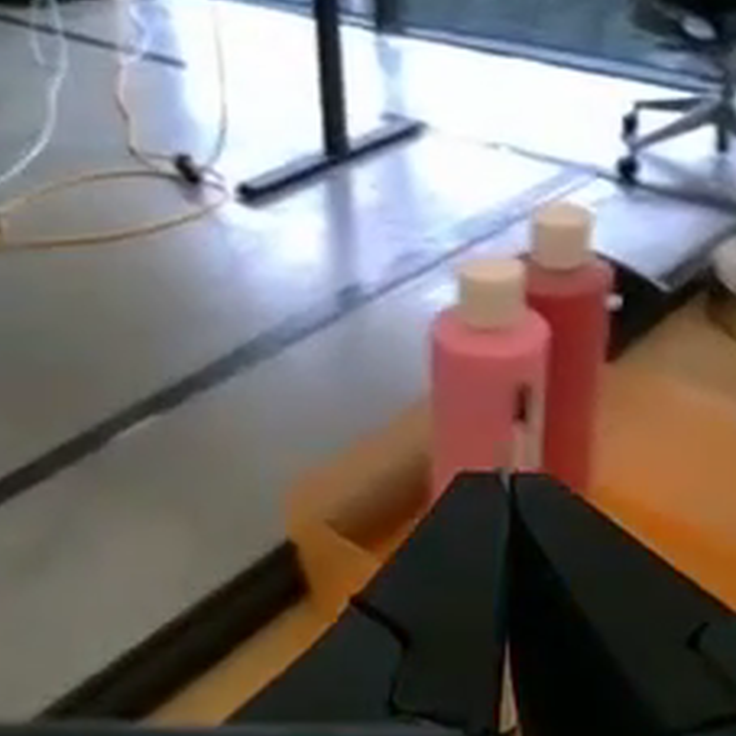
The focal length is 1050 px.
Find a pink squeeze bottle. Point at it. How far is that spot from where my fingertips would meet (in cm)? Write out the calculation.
Where the fingertips would meet: at (496, 518), depth: about 11.0 cm
Pink squeeze bottle: at (487, 329), depth: about 42.8 cm
Ahead = object depth - fingertip depth = 42.8 - 11.0 = 31.8 cm
Right of the fingertips: about 2.6 cm
Down from the fingertips: about -2.1 cm
Total distance = sqrt(ahead^2 + right^2 + down^2) = sqrt(31.8^2 + 2.6^2 + (-2.1)^2) = 32.0 cm
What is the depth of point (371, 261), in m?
2.726
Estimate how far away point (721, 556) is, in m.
0.514
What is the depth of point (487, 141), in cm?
342.1
